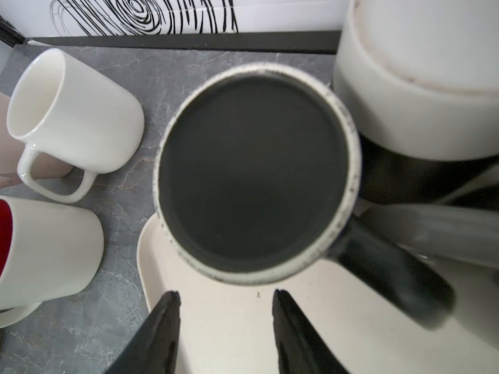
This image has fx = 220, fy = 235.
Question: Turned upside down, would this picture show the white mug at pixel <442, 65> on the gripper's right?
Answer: no

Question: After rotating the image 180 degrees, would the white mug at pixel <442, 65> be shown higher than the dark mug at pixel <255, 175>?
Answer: no

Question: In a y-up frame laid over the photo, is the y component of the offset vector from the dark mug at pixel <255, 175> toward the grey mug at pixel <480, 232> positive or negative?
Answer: negative

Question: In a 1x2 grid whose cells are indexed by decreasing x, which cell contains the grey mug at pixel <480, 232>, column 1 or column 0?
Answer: column 0

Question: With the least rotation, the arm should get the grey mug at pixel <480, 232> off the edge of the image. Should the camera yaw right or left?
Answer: left

